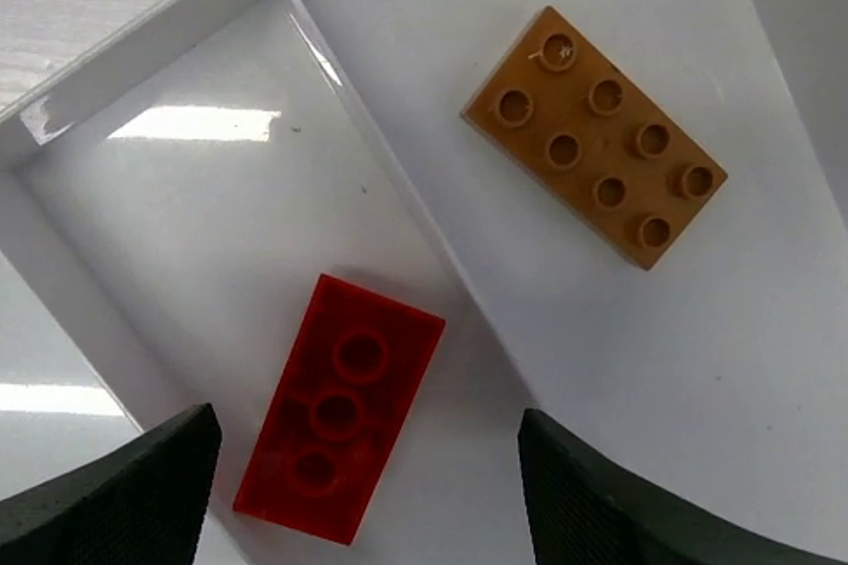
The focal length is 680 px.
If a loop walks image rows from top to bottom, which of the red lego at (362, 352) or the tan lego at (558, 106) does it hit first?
The tan lego.
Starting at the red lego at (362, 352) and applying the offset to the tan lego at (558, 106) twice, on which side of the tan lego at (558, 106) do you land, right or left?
Right.
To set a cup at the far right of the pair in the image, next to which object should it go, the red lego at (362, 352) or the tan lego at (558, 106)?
The tan lego.
